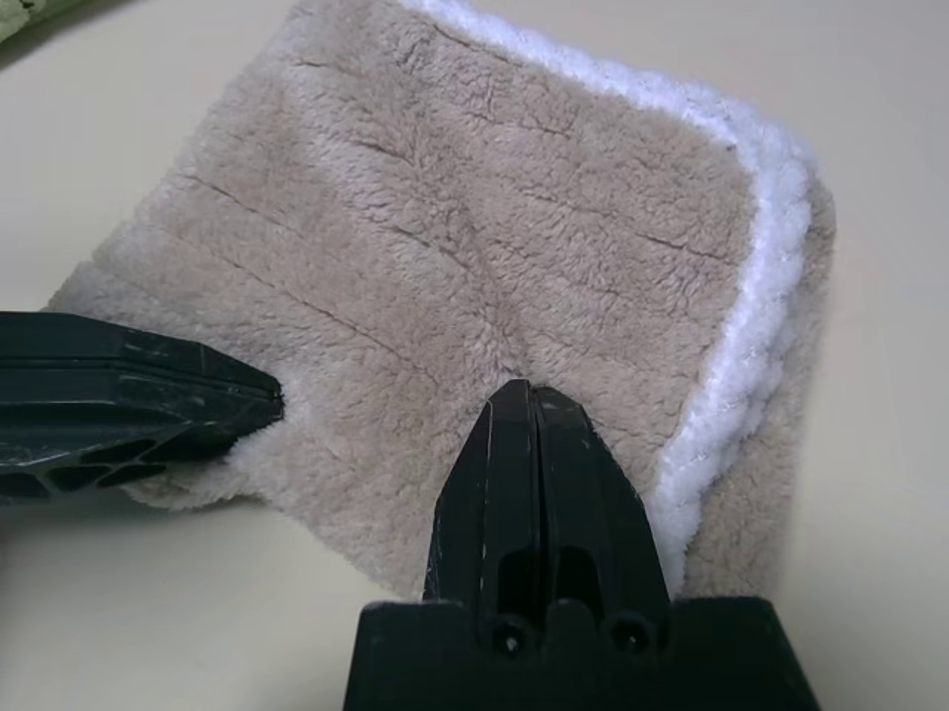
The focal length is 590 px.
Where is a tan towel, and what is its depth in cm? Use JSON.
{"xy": [430, 206], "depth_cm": 13.6}
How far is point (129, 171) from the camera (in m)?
0.173
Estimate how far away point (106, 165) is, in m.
0.174
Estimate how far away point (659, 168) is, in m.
0.133
